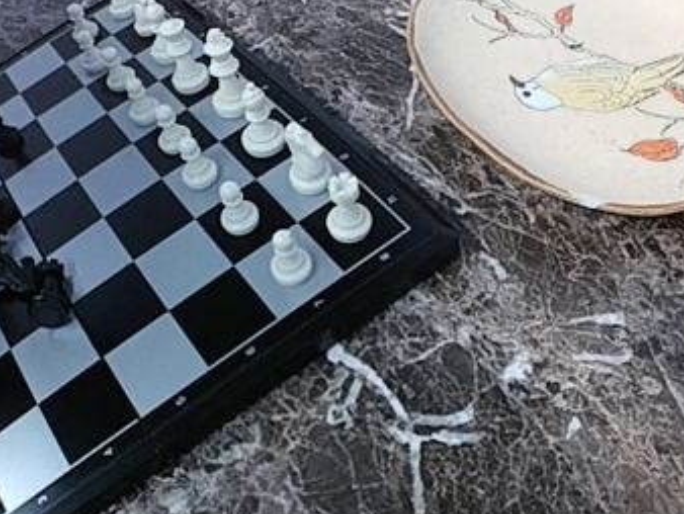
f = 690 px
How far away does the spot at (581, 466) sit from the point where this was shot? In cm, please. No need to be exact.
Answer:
23
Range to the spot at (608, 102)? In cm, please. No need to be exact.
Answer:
31
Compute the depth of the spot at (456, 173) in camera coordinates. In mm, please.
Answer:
312
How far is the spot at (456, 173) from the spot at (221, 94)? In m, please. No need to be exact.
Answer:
0.12
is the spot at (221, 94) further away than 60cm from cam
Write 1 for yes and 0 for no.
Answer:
0
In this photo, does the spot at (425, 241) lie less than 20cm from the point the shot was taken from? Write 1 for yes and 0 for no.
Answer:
0
